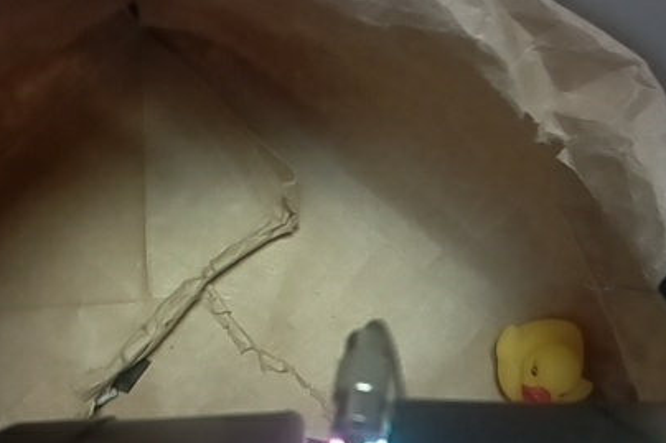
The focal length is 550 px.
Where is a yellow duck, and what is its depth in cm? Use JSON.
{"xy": [538, 353], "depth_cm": 20.2}
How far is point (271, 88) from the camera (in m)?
0.21
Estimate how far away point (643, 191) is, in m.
0.11
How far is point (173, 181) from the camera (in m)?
0.20
